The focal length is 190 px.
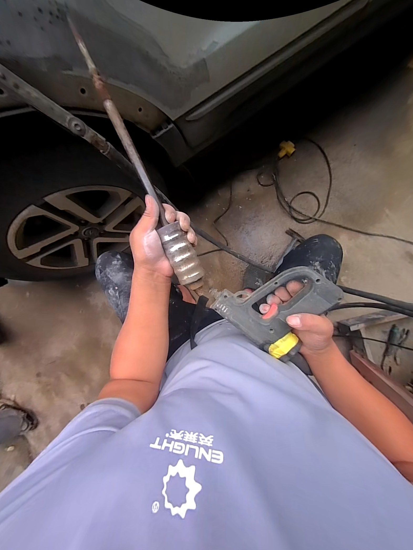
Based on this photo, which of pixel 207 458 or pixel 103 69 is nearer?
pixel 207 458

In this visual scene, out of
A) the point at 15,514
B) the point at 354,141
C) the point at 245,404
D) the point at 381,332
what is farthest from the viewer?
the point at 354,141

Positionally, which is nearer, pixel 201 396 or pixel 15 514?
pixel 15 514

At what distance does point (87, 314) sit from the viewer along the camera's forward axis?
1.003 meters

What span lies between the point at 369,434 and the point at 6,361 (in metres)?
1.488

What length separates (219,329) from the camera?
458 mm

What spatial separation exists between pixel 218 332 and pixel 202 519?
31.0cm

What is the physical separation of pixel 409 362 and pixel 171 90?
4.167 feet

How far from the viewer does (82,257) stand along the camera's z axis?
0.769 m

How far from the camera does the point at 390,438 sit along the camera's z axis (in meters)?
0.279

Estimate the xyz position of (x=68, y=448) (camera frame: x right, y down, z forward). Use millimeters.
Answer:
(-142, 180, 193)

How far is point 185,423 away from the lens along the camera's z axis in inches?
8.20

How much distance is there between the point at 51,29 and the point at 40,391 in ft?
4.522

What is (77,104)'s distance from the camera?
349mm

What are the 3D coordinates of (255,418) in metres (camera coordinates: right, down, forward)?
(0.058, 0.172, 0.224)

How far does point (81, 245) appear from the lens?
2.380 feet

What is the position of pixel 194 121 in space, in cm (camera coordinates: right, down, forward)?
(-3.5, -43.3, 52.6)

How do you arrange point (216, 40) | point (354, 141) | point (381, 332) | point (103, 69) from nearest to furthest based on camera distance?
1. point (103, 69)
2. point (216, 40)
3. point (381, 332)
4. point (354, 141)

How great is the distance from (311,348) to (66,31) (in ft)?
1.982

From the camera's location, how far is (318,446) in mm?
194

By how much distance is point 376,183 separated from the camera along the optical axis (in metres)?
0.977

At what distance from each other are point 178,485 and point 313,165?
4.220 ft

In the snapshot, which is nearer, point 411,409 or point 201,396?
point 201,396
